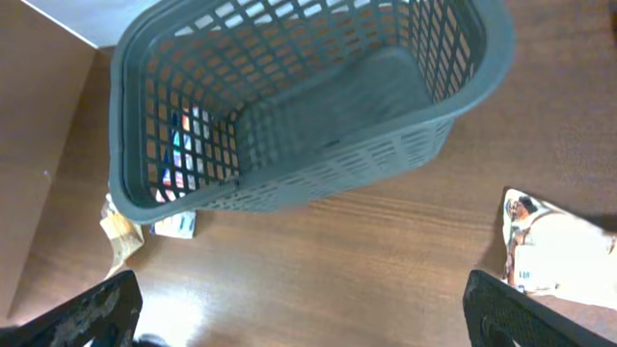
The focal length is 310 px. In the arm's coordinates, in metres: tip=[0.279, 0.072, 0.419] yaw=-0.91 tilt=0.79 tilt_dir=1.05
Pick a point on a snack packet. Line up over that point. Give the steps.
Snack packet: pixel (562, 253)
Spot straight below the gripper: (407, 270)
Offset right in the picture ≈ 0.192 m
Offset up in the picture ≈ 0.022 m
Picture right, in the arm's axes = (cos(yaw), sin(yaw)) = (cos(-0.91), sin(-0.91)) = (0.614, -0.790)
Picture up, in the arm's axes = (-sin(yaw), cos(yaw)) = (0.790, 0.614)
Move = offset right × picture right + offset up × picture up = 0.192 × (0.614, -0.790) + 0.022 × (0.790, 0.614) = (0.135, -0.138) m
Target = tip + move = (0.279, 0.072) + (0.135, -0.138) = (0.414, -0.066) m
Length of the move = √(0.135² + (-0.138)²) = 0.193 m
Lined up before moving (within 0.02 m)? 0.193 ≥ 0.02, so no
